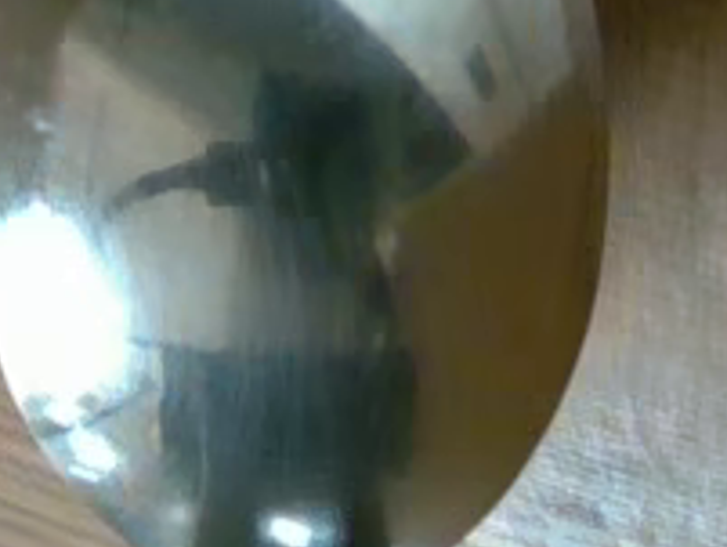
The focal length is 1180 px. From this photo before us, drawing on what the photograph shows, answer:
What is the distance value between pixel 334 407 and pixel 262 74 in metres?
0.023

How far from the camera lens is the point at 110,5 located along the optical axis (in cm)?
7.6

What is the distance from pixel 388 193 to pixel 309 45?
0.011 meters

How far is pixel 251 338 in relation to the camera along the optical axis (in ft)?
0.256

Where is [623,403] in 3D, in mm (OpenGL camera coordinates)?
(23, -12, -108)

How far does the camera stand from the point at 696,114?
9.9 centimetres

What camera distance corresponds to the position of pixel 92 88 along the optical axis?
78mm

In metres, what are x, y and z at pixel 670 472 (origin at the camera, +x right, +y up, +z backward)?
(0.028, -0.018, -0.109)

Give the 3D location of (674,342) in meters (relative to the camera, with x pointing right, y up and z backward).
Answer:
(0.027, -0.006, -0.106)

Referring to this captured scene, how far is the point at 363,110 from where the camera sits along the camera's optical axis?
0.075m

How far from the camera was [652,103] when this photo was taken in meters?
0.099

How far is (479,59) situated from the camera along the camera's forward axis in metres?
0.076

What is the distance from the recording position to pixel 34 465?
0.114m

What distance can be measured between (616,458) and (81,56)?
61 mm

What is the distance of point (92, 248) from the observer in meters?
0.079
